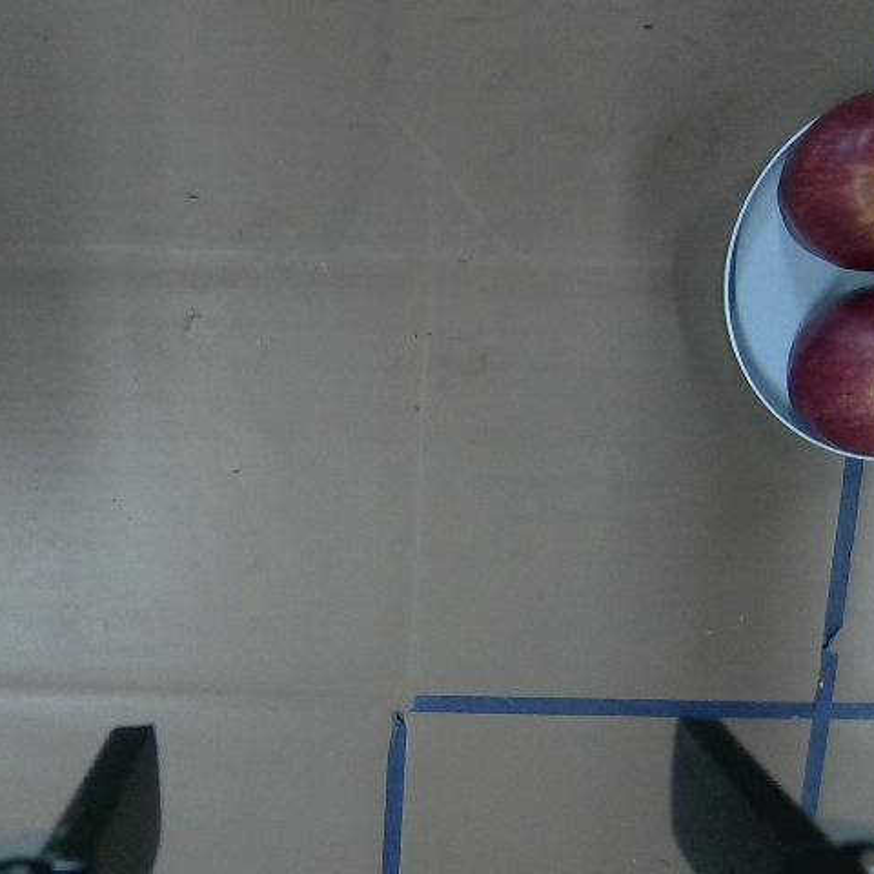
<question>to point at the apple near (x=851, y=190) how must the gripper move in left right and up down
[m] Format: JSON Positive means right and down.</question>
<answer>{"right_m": 0.20, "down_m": -0.15}</answer>
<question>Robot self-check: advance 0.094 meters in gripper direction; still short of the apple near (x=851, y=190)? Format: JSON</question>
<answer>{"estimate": true}</answer>
